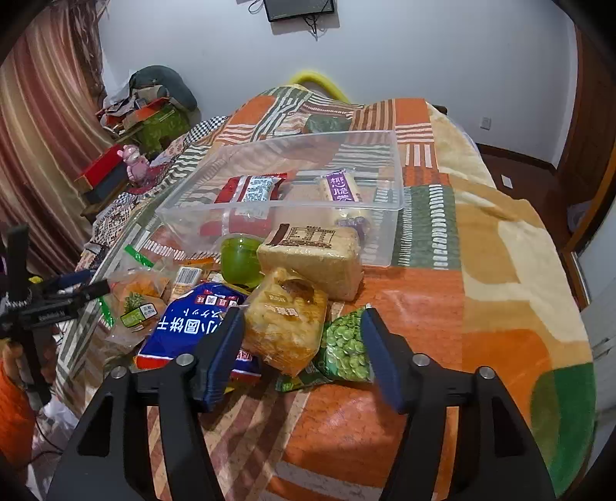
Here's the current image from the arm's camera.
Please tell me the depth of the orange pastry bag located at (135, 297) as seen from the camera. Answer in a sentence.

That's 0.163 m.

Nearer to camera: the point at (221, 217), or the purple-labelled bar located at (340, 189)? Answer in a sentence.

The point at (221, 217) is closer to the camera.

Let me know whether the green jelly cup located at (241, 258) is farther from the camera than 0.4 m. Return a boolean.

false

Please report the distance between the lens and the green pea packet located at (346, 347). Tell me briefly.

Maybe 0.139 m.

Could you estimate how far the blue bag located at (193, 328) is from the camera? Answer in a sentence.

It's about 0.137 m away.

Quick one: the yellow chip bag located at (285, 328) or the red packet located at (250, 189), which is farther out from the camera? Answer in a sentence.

It would be the red packet.

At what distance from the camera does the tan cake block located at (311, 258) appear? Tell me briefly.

Depth: 0.169 m.

